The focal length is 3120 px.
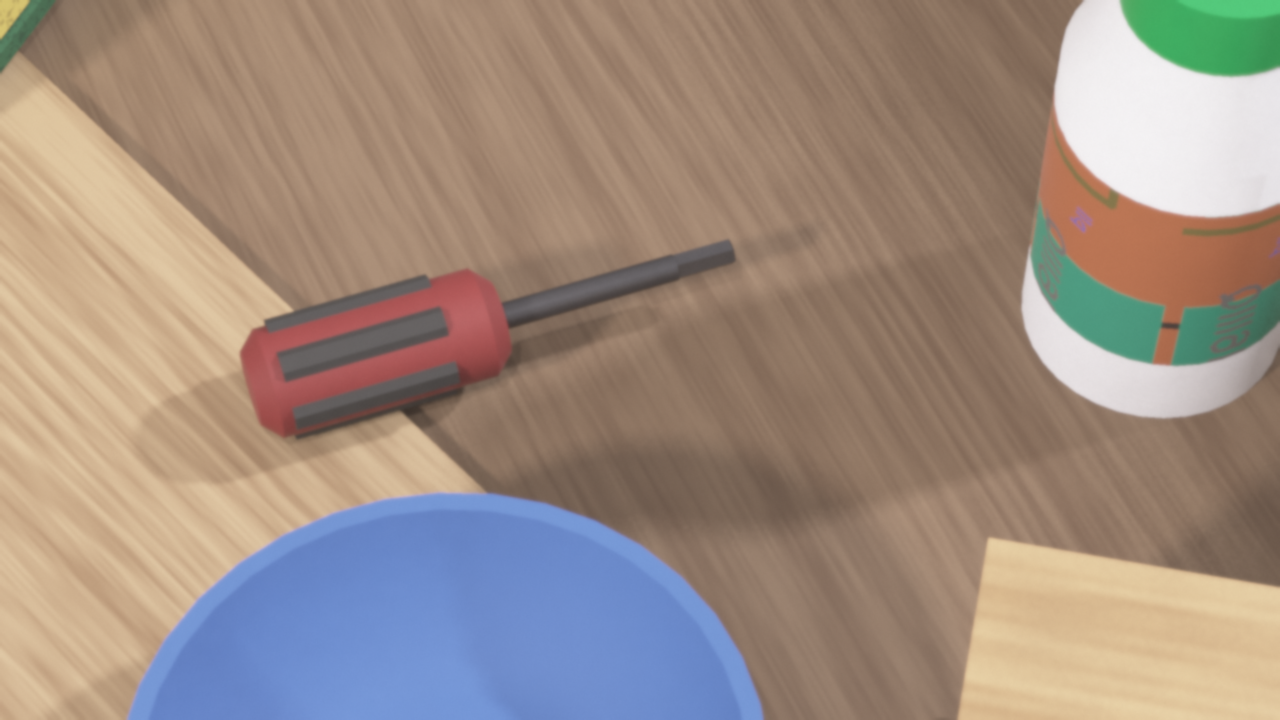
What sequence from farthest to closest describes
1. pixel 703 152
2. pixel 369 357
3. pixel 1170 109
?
1. pixel 703 152
2. pixel 369 357
3. pixel 1170 109

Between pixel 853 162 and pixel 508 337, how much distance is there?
0.077 meters

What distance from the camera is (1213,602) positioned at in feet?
1.424

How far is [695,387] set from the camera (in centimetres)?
51.7

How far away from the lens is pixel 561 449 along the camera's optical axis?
510 millimetres

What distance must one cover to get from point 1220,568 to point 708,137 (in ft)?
0.391

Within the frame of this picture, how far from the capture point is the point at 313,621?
472 mm

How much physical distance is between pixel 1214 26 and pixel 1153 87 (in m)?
0.017

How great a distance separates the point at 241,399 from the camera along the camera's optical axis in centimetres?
51.3

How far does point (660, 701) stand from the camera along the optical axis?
466mm

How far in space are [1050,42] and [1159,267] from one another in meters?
0.090

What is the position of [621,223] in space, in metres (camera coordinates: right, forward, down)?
(-0.003, 0.537, -0.023)

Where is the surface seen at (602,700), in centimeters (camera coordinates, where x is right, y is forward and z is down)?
(-0.6, 47.2, 5.1)

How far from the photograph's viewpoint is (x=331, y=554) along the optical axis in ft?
1.540

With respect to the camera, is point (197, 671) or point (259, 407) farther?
point (259, 407)

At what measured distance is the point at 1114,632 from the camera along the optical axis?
431mm

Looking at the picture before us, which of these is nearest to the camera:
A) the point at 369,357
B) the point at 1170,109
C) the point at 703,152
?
the point at 1170,109

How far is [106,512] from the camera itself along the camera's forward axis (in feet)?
1.642

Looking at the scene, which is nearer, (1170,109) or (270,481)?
(1170,109)

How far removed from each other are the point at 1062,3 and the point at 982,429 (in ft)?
0.310

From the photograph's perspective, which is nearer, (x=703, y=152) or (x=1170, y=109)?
(x=1170, y=109)

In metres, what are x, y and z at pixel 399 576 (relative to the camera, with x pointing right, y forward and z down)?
(-0.037, 0.475, 0.033)

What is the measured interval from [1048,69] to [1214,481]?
0.089 meters
